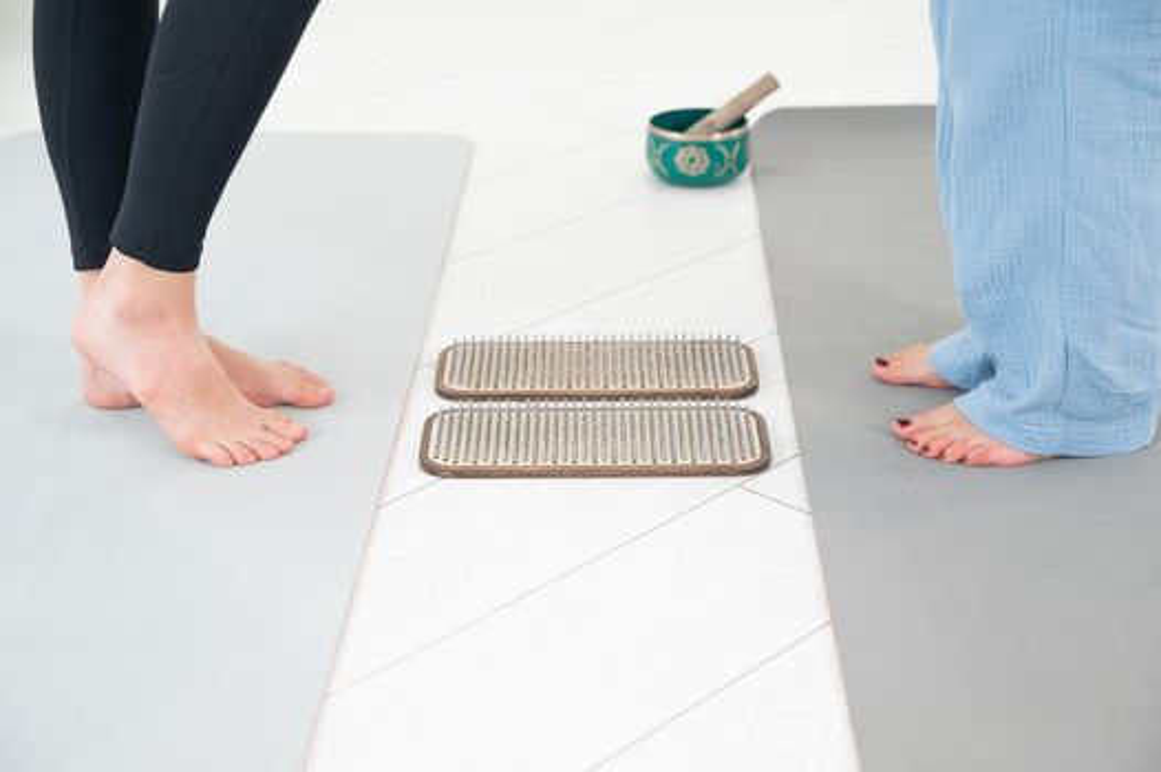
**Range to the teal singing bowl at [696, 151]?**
About 268 cm.

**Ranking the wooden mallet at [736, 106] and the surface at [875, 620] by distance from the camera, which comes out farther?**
The wooden mallet at [736, 106].

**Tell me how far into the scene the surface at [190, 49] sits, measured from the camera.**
About 200 cm.

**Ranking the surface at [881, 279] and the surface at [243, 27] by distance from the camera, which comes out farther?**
The surface at [881, 279].

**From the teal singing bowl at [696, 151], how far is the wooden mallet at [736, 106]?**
About 7 cm.

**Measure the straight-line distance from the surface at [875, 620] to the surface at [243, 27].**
About 68 cm.

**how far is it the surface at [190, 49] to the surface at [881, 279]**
About 76 cm.

